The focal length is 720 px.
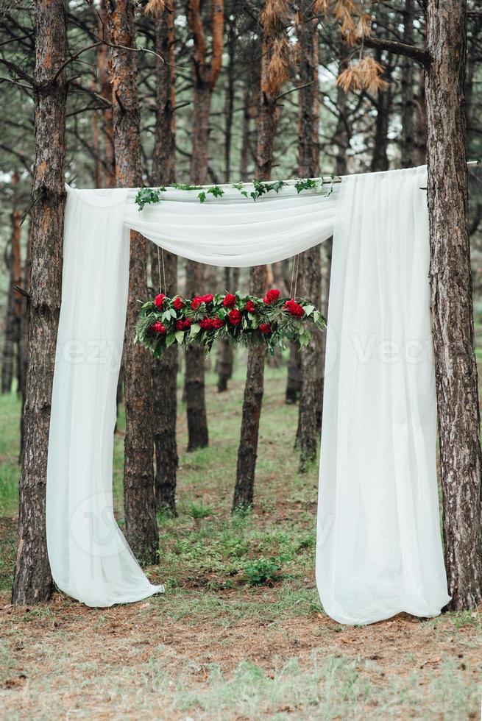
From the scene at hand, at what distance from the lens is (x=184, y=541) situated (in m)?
7.54

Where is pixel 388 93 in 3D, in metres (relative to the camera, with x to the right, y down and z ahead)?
(2.74, -4.95, 13.35)

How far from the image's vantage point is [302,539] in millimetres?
7414

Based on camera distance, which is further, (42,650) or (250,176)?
(250,176)

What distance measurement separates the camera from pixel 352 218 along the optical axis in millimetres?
5586

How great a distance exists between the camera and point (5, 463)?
12.8 m

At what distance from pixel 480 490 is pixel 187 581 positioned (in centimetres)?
274

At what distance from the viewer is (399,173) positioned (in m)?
5.53

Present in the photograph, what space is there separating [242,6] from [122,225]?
439 cm

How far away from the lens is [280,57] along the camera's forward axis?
20.6 feet

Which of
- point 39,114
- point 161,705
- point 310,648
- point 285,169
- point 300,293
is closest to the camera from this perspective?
point 161,705

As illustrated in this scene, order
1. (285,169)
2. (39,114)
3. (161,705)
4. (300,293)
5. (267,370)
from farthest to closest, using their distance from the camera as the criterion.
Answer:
(267,370), (285,169), (300,293), (39,114), (161,705)

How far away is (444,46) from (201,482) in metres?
7.11

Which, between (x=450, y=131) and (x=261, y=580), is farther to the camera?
(x=261, y=580)

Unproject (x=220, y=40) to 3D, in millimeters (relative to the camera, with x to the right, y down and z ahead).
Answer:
(-307, -4779, 10734)

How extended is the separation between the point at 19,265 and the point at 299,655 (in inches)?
647

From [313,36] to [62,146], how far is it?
6.15 m

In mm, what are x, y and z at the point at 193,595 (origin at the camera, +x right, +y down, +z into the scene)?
(-393, 1961, 6004)

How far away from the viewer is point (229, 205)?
5883 millimetres

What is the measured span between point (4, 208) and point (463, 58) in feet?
49.5

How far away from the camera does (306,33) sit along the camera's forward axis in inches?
393

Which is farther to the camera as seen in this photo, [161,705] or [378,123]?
[378,123]

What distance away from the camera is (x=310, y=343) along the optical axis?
1021 centimetres
